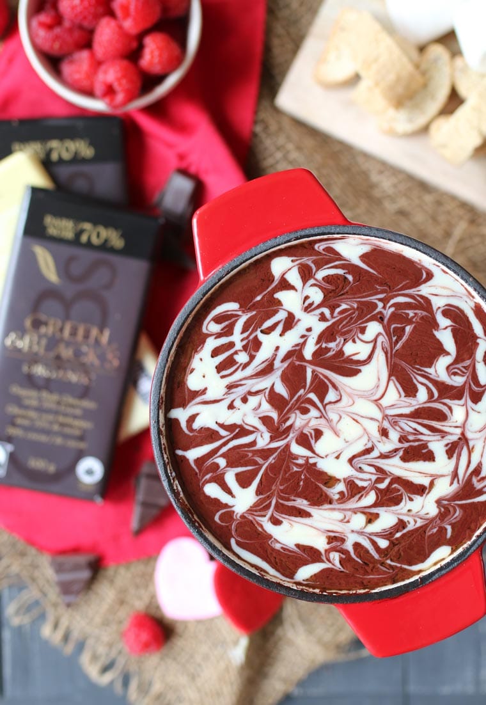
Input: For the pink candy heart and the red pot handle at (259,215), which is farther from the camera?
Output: the pink candy heart
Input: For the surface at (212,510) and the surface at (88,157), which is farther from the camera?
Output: the surface at (88,157)
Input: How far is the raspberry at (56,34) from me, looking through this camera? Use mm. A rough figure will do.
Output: about 502 millimeters
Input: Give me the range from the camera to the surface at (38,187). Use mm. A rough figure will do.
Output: about 520 millimeters
